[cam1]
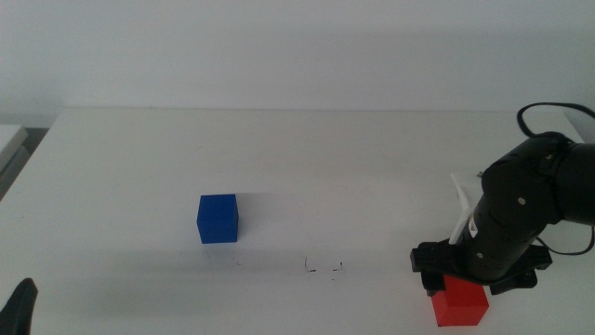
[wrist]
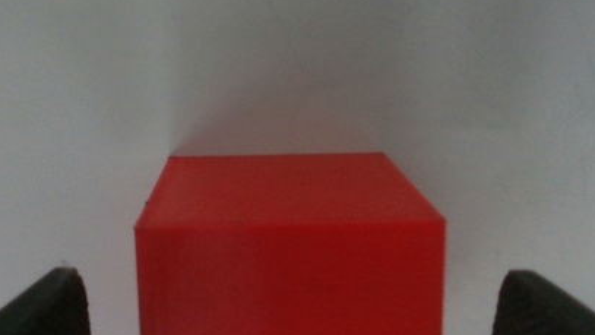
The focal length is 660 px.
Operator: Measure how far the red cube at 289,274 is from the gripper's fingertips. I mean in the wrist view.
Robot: 1.4 cm
